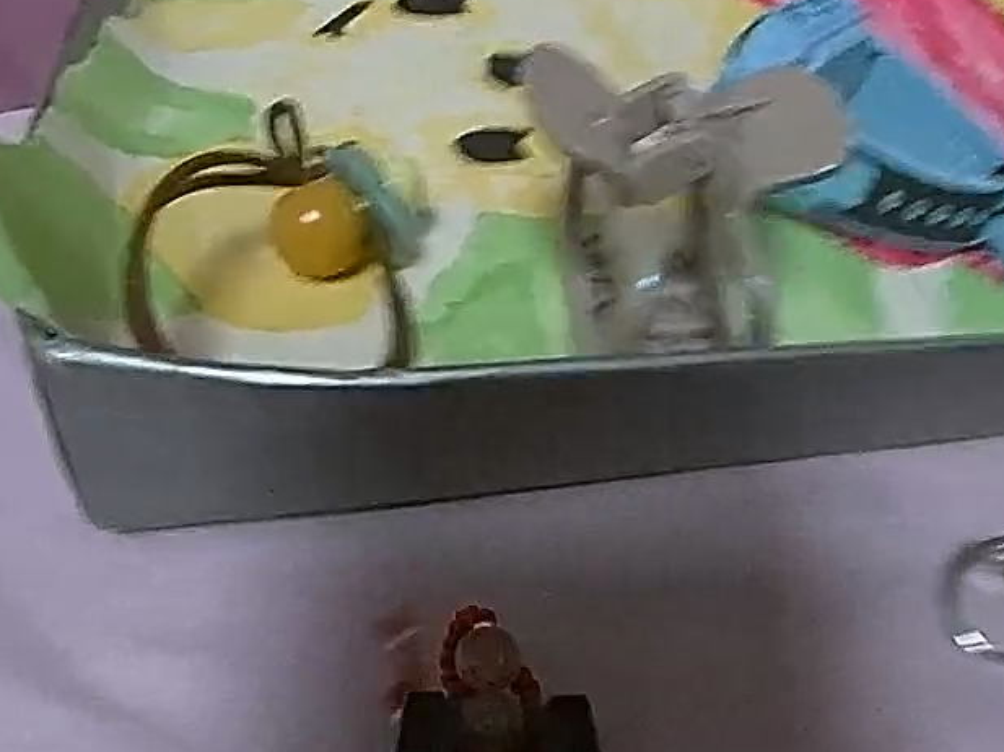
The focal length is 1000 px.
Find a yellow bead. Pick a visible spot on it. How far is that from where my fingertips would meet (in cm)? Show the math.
Where the fingertips would meet: pixel (492, 733), depth ≈ 13.1 cm
Yellow bead: pixel (323, 230), depth ≈ 17.3 cm
Forward = object depth − fingertip depth = 17.3 − 13.1 = 4.2 cm
Right of the fingertips ≈ -3.0 cm
Down from the fingertips ≈ -7.8 cm
Distance = √(forward² + right² + down²) = √(4.2² + (-3.0)² + (-7.8)²) = 9.4 cm
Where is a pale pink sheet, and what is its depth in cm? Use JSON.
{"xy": [41, 736], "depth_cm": 12.5}
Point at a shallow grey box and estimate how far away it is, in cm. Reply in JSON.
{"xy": [168, 443], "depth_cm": 13.1}
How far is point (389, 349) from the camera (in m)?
0.170
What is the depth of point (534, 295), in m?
0.184
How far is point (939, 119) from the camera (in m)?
0.206
